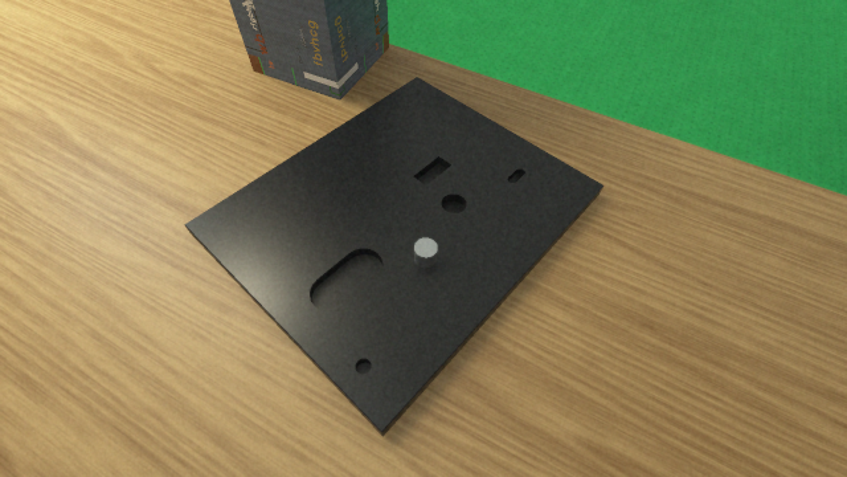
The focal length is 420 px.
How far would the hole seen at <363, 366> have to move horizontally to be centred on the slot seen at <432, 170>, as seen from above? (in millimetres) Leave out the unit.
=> 130
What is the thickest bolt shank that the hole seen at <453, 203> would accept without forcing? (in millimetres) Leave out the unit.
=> 15
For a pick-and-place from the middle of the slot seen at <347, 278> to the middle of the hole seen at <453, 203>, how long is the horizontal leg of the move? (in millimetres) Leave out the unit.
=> 79
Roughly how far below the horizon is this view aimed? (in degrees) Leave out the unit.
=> 55
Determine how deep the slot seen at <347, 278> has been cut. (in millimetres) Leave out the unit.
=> 6
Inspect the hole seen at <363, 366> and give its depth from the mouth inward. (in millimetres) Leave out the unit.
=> 6
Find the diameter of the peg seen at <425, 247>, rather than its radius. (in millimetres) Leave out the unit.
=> 12
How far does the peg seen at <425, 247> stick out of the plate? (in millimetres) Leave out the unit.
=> 11
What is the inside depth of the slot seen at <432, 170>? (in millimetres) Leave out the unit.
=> 6
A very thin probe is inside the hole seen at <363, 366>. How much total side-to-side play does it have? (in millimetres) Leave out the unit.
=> 7
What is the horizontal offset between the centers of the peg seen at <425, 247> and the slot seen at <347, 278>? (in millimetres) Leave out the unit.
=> 43
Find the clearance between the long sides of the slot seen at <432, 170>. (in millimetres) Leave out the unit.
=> 11
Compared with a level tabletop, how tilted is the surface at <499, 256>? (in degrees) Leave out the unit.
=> 0
